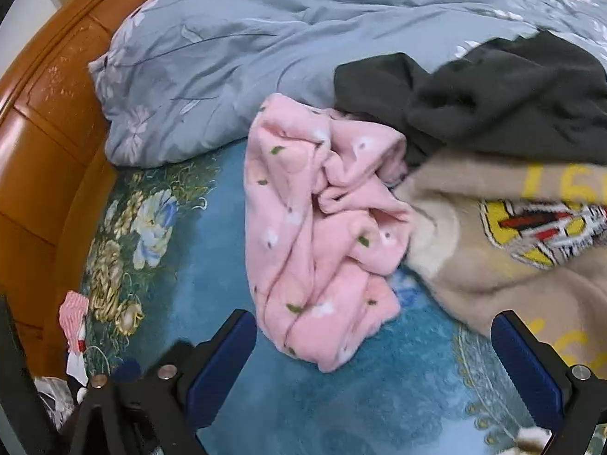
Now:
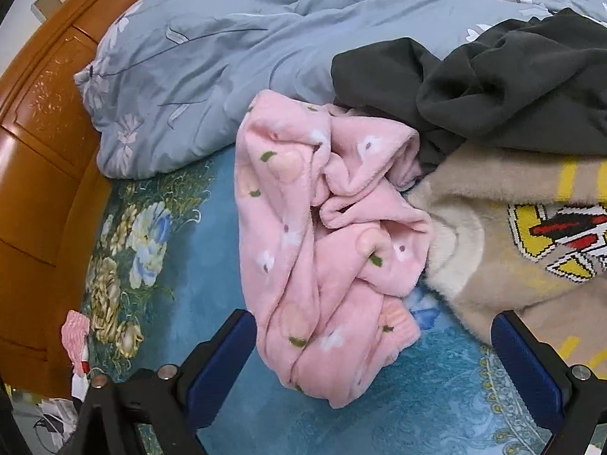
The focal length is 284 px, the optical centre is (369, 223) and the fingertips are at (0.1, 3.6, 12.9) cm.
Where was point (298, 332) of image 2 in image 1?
[294, 300]
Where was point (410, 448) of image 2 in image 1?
[390, 416]
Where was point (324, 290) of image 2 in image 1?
[319, 265]
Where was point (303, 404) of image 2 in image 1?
[293, 371]
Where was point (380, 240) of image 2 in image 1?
[368, 224]
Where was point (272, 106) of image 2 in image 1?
[282, 108]
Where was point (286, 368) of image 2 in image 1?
[282, 334]
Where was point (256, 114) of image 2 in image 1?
[268, 114]
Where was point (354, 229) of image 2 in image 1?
[347, 215]
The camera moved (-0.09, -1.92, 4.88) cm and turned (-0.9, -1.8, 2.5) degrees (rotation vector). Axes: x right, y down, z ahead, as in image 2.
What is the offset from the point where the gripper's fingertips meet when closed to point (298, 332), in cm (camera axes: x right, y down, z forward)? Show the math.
In image 1: (294, 300)
Lens distortion: too large to triangulate
Estimated depth ≈ 25.1 cm
Right of the camera ≈ -6.7 cm
Down from the camera ≈ 10.4 cm
Offset = (right, down, depth) - fingertips = (-6.7, 10.4, 25.1) - (0.1, 3.6, 12.9) = (-6.8, 6.8, 12.2) cm
Between the fingers? no
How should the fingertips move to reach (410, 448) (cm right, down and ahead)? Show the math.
In image 1: (390, 416)
Lens distortion: too large to triangulate
Estimated depth ≈ 23.5 cm
Right of the camera ≈ 4.5 cm
Down from the camera ≈ 24.6 cm
Offset = (right, down, depth) - fingertips = (4.5, 24.6, 23.5) - (0.1, 3.6, 12.9) = (4.4, 21.0, 10.6) cm
Between the fingers? no
